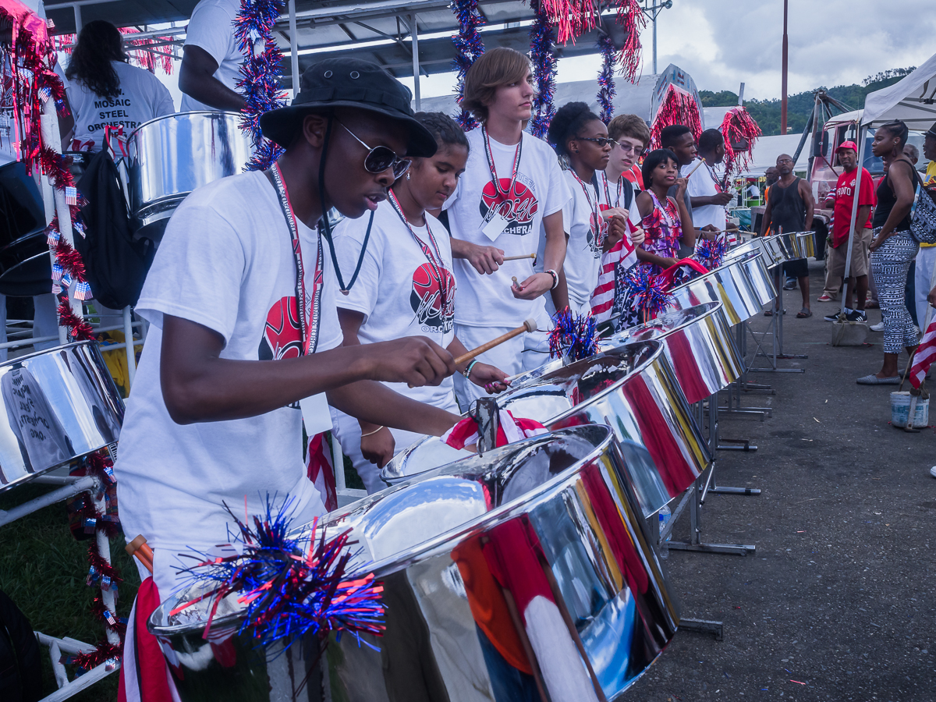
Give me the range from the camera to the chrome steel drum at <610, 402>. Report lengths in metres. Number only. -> 2.09
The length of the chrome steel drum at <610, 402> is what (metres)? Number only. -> 0.62
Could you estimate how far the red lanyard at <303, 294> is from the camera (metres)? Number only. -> 1.92
